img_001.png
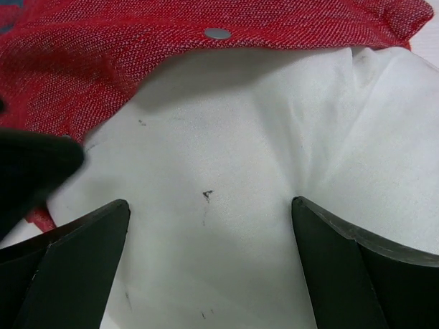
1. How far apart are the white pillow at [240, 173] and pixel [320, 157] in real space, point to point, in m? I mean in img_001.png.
0.043 meters
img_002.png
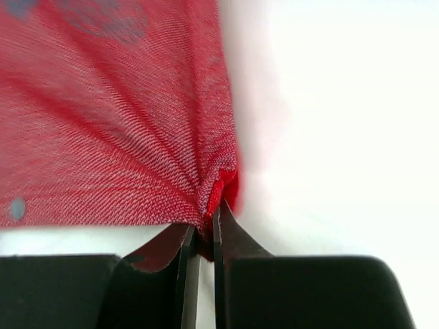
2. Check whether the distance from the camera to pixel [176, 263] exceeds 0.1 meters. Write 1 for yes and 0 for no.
0
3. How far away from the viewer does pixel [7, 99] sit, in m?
0.207 meters
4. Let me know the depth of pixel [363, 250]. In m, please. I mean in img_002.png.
0.186 meters
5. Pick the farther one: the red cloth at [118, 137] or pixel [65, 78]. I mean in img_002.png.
pixel [65, 78]
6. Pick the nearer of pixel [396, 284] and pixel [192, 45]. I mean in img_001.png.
pixel [396, 284]
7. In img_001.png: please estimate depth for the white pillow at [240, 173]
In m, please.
0.151 meters
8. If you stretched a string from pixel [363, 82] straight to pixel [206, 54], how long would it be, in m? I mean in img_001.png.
0.088 meters
